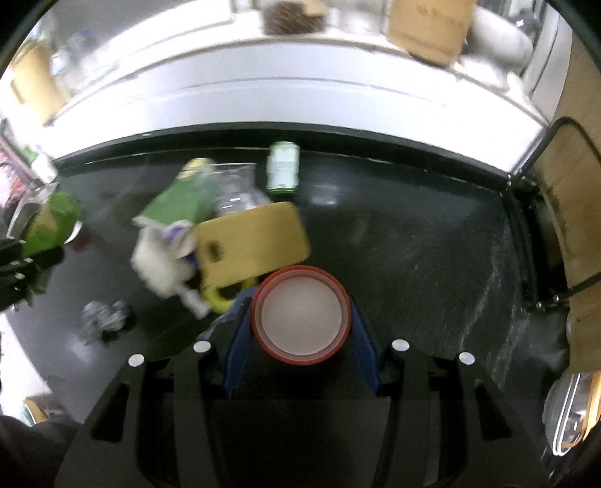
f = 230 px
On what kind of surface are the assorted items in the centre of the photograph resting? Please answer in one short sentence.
The items are resting on a dark countertop.
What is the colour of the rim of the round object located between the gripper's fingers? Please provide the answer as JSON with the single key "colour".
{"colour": "red"}
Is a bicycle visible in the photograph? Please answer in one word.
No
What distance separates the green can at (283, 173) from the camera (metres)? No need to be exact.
0.28 m
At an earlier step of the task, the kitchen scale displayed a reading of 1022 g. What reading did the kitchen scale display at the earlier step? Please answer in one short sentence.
The kitchen scale displayed a reading of 1022 g.
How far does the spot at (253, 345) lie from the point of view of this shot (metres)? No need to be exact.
0.22 m
